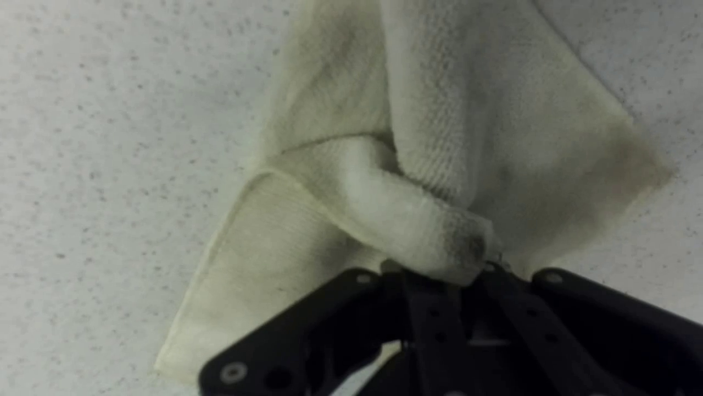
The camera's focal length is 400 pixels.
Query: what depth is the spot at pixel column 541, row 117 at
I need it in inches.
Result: 6.5 inches.
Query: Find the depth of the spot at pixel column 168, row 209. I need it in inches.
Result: 6.4 inches.
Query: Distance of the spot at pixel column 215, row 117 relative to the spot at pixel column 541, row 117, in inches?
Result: 5.1 inches.
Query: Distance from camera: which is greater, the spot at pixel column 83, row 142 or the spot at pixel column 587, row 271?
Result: The spot at pixel column 587, row 271.
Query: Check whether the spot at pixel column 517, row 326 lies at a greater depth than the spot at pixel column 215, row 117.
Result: No.
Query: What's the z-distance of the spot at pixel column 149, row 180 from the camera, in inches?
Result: 6.1 inches.
